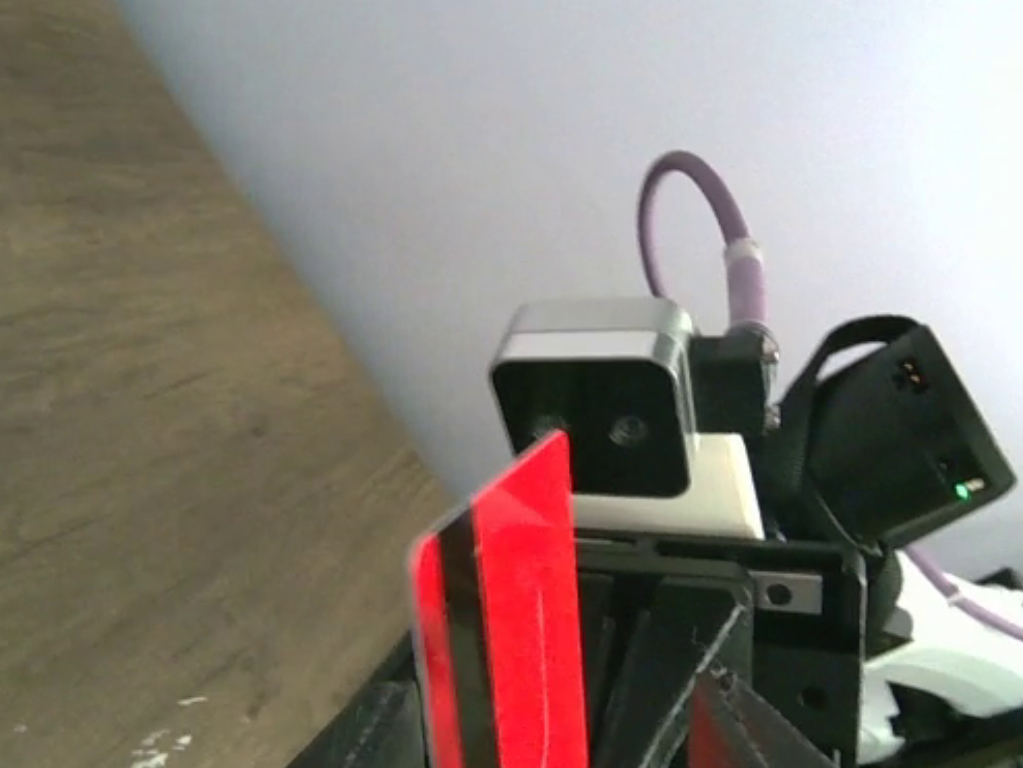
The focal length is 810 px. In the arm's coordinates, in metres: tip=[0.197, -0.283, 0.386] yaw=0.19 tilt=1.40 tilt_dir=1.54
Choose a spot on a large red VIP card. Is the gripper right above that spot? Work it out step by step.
Large red VIP card: at (495, 570)
Spot straight below the gripper: (463, 766)
Offset right in the image ≈ -0.007 m, ignoring height (the point only appears right of the landing spot because of the viewpoint)
Offset up in the image ≈ 0.023 m
Image right, in the arm's axes = (cos(yaw), sin(yaw)) = (cos(0.19), sin(0.19)) = (0.982, 0.189)
Image up, in the arm's axes = (-sin(yaw), cos(yaw)) = (-0.189, 0.982)
Move = offset right × image right + offset up × image up = -0.007 × (0.982, 0.189) + 0.023 × (-0.189, 0.982) = (-0.011, 0.021) m
Target = tip + move = (0.197, -0.283) + (-0.011, 0.021) = (0.186, -0.262) m
Length of the move = √((-0.011)² + 0.021²) = 0.024 m
Lined up (within 0.02 m)? 0.024 ≥ 0.02, so no
